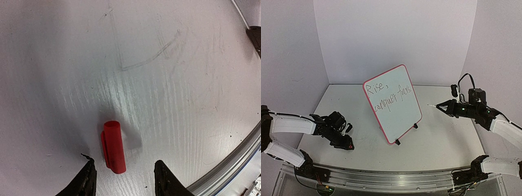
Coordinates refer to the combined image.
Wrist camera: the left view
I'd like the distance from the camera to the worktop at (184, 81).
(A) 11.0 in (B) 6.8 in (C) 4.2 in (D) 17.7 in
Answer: (C)
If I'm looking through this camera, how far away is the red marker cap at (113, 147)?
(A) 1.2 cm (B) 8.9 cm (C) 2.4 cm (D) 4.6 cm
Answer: (B)
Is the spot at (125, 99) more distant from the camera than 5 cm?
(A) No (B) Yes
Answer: (B)
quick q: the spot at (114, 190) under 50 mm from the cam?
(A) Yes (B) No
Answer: (B)
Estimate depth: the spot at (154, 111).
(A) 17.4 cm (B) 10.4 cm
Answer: (B)
